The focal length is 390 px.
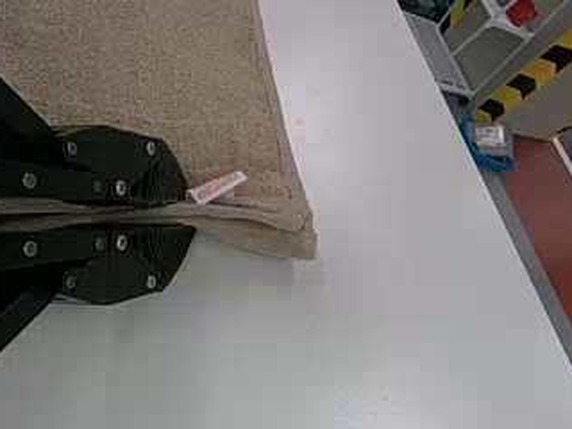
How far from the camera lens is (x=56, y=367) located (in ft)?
0.56

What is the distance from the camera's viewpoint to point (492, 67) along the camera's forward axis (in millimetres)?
1961

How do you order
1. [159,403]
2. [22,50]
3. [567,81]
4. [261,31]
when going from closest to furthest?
[159,403]
[22,50]
[261,31]
[567,81]

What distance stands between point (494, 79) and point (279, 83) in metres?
2.07

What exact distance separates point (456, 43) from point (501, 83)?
0.42 meters

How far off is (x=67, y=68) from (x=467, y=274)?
0.30 metres

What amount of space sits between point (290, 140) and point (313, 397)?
169mm

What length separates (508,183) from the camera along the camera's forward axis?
203.6 cm

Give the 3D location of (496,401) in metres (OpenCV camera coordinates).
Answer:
(0.140, 0.125, 0.247)

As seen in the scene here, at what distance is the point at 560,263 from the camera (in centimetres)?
192.1

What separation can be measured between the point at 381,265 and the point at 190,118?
0.520ft

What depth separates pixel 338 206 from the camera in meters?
0.27

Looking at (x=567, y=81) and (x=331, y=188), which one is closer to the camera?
(x=331, y=188)

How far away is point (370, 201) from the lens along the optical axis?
28.6cm

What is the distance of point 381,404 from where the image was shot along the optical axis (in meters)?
0.22

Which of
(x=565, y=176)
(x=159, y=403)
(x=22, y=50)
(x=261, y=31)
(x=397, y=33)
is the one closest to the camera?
(x=159, y=403)

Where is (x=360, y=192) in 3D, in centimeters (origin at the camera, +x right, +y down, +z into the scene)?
(5.5, -1.7, 28.5)

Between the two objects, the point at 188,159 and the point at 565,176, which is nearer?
the point at 188,159

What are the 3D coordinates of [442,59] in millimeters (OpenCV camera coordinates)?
(872, -862, 2083)

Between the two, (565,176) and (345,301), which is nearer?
(345,301)

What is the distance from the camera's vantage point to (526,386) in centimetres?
26.3

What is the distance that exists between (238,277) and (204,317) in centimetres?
2.8

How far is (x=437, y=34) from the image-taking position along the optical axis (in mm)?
2195
